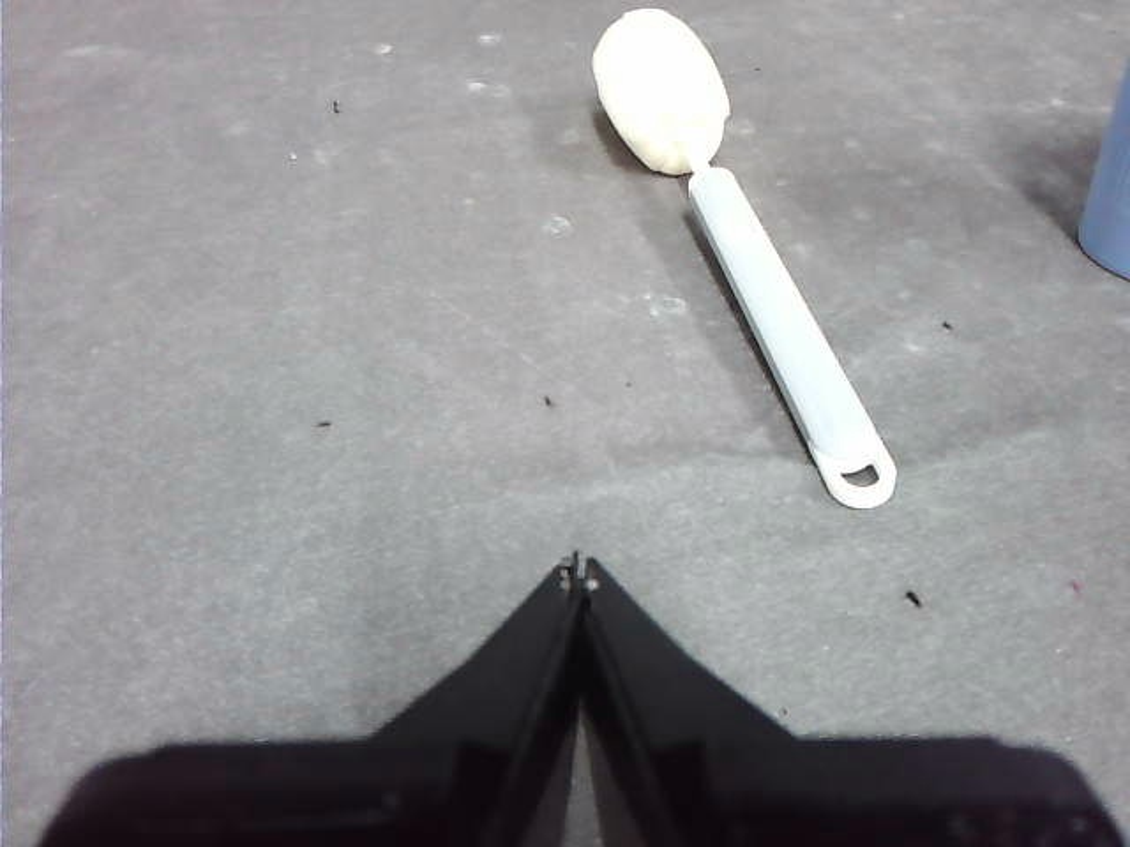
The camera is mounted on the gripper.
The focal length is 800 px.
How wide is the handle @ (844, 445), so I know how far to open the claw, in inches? I'd say 0.7 inches.
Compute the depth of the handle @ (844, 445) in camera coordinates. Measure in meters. 0.236 meters.
